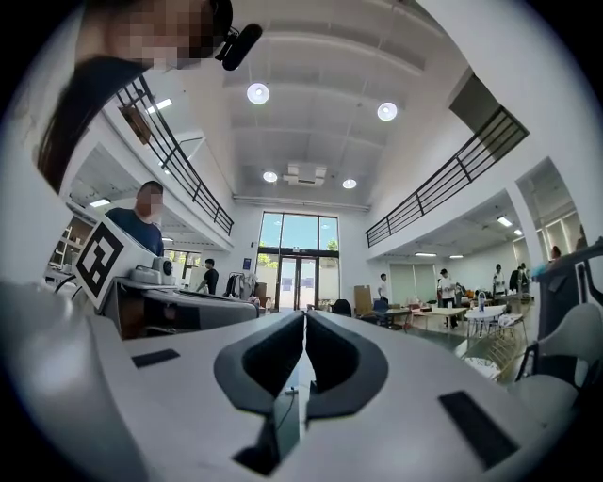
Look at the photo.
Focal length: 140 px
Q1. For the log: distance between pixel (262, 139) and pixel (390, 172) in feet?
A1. 15.8 ft

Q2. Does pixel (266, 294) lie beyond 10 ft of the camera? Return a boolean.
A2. True

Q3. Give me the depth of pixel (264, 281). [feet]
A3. 17.8 ft

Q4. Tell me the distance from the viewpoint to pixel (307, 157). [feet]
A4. 16.8 ft

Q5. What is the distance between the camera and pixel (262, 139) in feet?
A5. 14.5 ft

